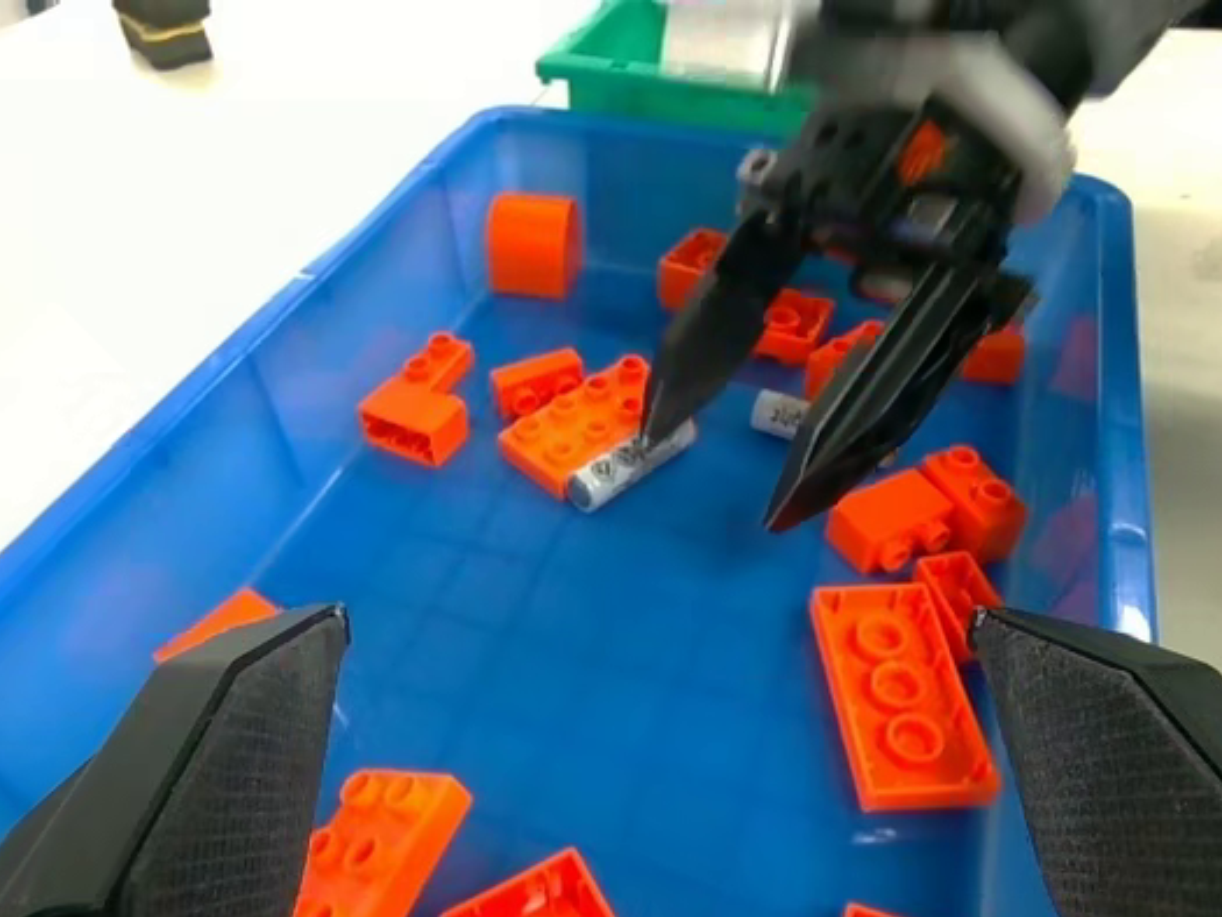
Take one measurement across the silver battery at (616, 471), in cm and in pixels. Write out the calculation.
Physical size ~ 4.7 cm
Endpoints: (569, 500), (695, 424)
Apparent size = sqrt((695 - 569)**2 + (500 - 424)**2) = 147 px
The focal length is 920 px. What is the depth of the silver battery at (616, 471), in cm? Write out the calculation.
Depth = focal length * physical size / apparent size = 920 * 4.7 / 147 = 29.4 cm
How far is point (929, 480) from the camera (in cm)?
26.0
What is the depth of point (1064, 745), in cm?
8.5
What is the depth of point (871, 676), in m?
0.22
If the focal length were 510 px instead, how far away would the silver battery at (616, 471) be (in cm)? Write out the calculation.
Depth = focal length * physical size / apparent size = 510 * 4.7 / 147 = 16.3 cm
